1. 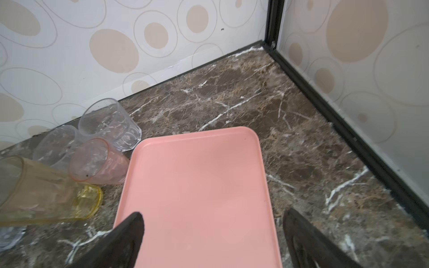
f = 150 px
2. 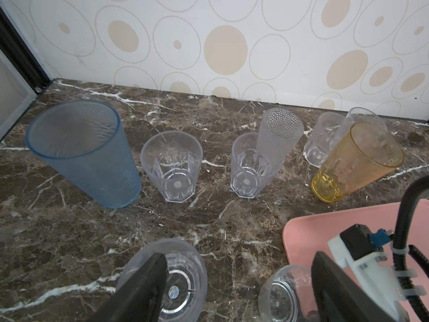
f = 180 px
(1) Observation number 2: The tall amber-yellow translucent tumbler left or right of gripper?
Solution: Right
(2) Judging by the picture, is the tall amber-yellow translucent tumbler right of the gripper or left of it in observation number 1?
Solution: Left
